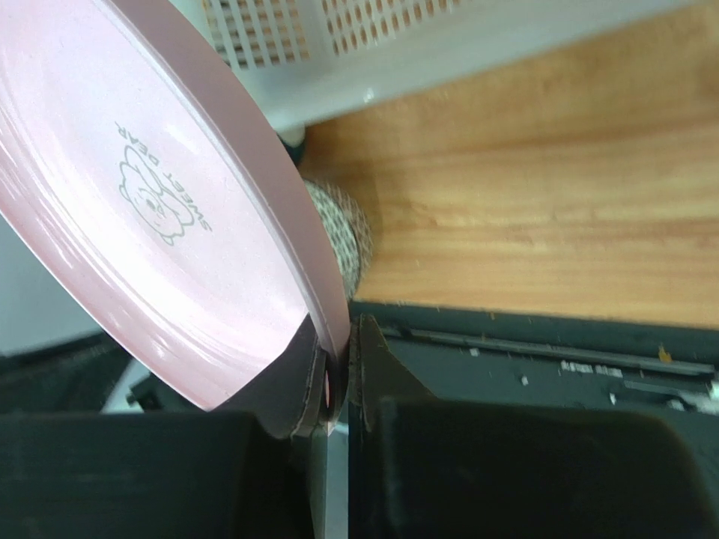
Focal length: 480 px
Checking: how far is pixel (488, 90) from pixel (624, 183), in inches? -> 4.1 inches
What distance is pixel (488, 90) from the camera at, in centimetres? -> 32.9 centimetres
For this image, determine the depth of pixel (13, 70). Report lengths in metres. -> 0.149 metres
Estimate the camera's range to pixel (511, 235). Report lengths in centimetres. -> 35.6 centimetres
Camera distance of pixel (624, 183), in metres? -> 0.302 metres
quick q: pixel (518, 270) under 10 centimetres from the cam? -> no
